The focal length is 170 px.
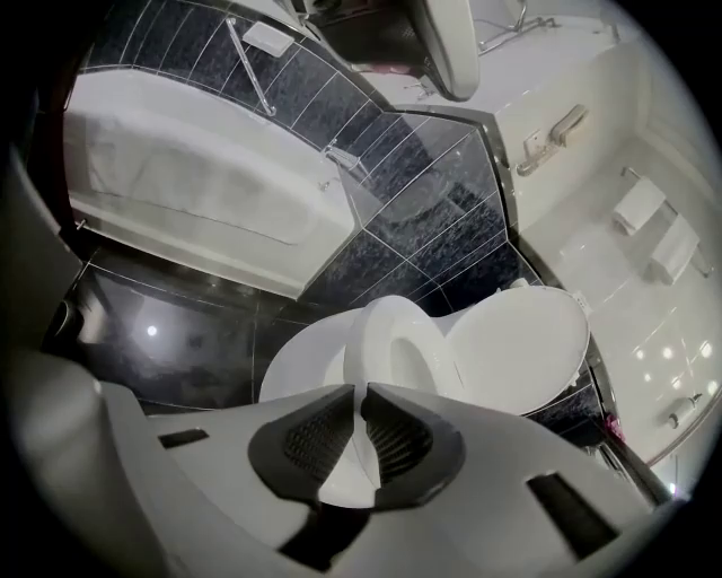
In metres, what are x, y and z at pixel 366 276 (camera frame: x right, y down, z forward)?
(0.016, -0.063, 0.660)

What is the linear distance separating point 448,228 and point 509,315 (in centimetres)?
34.1

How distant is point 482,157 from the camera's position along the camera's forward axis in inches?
12.86

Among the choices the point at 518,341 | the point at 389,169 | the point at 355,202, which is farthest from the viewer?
the point at 355,202

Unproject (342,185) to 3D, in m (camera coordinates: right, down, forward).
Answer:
(-0.090, -0.488, 0.703)

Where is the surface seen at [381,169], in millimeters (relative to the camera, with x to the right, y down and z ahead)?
(67, -411, 497)

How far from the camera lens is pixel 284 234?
0.459m

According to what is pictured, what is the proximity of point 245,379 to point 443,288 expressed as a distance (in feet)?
3.025

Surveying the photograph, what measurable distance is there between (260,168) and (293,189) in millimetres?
98

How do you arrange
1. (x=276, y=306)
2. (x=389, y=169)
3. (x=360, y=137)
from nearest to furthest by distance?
(x=389, y=169) → (x=276, y=306) → (x=360, y=137)

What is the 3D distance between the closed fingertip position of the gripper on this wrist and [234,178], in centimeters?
47.0

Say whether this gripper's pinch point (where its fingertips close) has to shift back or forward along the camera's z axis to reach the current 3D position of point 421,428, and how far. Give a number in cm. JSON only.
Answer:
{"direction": "back", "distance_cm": 5.0}

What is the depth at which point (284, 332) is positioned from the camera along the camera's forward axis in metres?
0.586

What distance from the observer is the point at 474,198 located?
0.436 meters

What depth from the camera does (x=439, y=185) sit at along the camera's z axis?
0.393 meters

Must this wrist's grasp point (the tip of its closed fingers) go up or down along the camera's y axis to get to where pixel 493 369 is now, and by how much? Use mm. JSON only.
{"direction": "down", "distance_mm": 167}

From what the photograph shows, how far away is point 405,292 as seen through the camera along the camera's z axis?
2.747ft

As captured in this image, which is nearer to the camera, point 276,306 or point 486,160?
point 486,160

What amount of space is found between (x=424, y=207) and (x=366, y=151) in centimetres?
47.5

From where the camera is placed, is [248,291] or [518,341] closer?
[518,341]

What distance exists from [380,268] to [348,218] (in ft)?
0.730

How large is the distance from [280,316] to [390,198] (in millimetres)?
549

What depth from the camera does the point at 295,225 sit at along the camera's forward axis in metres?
0.444

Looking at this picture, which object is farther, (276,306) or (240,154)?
(276,306)

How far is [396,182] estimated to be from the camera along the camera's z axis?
41.9cm

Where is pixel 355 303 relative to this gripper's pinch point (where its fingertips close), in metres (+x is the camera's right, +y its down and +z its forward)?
(-0.022, 0.000, 0.713)

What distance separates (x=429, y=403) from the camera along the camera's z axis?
7.3cm
